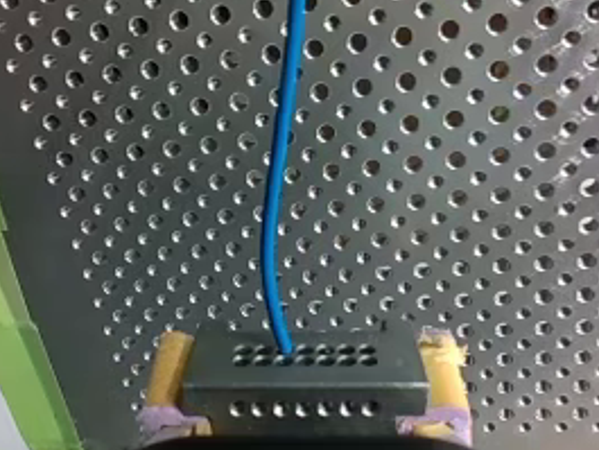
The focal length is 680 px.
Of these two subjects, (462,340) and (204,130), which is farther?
(462,340)

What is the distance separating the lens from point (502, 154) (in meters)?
0.328

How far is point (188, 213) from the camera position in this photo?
0.367 metres

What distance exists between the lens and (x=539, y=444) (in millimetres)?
398

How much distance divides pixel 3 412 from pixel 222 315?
183mm

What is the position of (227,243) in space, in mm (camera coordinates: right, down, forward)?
(-39, 10, 369)

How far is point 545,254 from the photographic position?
34.4 centimetres

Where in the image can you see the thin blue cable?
(274,195)

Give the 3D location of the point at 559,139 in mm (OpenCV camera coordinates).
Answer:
(119, -39, 316)

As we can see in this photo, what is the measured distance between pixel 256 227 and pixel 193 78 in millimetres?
83

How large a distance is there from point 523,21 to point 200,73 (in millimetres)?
147

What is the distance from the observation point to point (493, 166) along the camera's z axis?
327 millimetres

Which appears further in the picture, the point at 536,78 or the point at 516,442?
the point at 516,442

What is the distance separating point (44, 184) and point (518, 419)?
0.299 m

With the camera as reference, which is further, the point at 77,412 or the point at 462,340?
the point at 77,412

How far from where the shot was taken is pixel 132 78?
335mm

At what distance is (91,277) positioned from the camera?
0.397 meters

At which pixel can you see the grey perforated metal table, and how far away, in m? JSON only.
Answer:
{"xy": [550, 195], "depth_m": 0.330}

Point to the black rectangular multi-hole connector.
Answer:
[304, 387]

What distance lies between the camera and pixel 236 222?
36.2 centimetres
